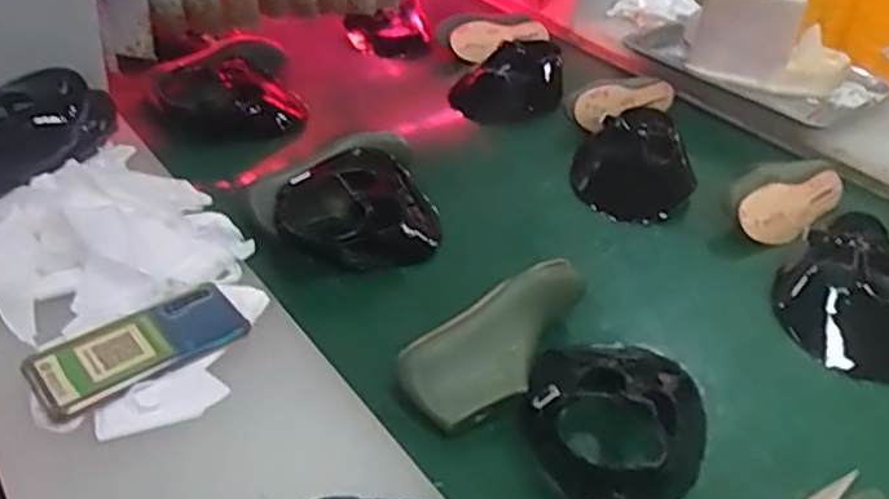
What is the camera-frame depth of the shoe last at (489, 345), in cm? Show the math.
Opposite edges: (407, 398), (583, 280)
Actual size across the view ≈ 20.1 cm
Apparent size = √((583 - 407)² + (398 - 280)²) = 212 px
Focal length ≈ 770 px
Depth = focal length · actual size / apparent size = 770 · 20.1 / 212 = 73.0 cm
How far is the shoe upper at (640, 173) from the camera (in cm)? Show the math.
Opposite edges: (568, 175), (695, 175)
Actual size across the view ≈ 17.4 cm
Apparent size = 695 - 568 = 127 px
Depth = focal length · actual size / apparent size = 770 · 17.4 / 127 = 105.5 cm
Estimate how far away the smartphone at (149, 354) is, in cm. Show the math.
Opposite edges: (34, 397), (231, 300)
Actual size across the view ≈ 18.2 cm
Apparent size = √((231 - 34)² + (397 - 300)²) = 220 px
Depth = focal length · actual size / apparent size = 770 · 18.2 / 220 = 63.7 cm
